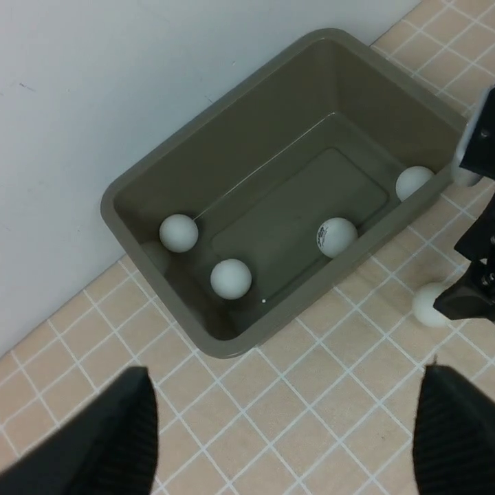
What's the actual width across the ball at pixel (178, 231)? 1.5 inches.
